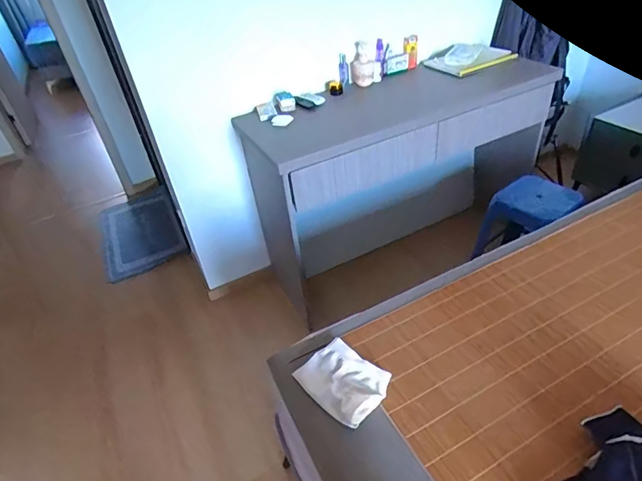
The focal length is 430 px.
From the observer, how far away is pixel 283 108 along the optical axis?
159.2cm

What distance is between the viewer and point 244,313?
214.3 cm

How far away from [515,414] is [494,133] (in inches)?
51.92

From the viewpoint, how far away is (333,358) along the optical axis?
95.5 centimetres

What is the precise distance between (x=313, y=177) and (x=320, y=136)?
1.109 feet

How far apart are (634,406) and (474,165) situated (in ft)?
4.694

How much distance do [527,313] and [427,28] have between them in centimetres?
149.4

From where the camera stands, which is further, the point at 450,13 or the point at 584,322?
the point at 450,13

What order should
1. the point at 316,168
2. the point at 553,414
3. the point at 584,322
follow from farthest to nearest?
the point at 316,168
the point at 584,322
the point at 553,414

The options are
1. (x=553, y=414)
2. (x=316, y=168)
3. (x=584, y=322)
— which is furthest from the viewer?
(x=316, y=168)

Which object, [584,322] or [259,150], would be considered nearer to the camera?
[584,322]

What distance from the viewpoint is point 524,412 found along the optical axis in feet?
2.788

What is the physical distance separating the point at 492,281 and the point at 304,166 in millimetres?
655

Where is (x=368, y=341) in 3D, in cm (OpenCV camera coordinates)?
(11.5, 24.2, 102.5)

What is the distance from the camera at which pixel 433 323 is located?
1.062m

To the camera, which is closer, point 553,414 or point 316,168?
point 553,414

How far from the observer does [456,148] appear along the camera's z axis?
70.23 inches

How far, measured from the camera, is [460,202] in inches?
86.98

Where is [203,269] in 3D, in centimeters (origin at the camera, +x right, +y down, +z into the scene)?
(-58.2, 14.3, 211.4)

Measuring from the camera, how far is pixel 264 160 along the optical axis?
1.783 metres

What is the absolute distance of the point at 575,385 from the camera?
887mm

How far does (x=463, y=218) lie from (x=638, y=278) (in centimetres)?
113.0

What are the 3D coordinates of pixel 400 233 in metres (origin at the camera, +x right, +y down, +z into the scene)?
(0.412, -0.039, 2.217)
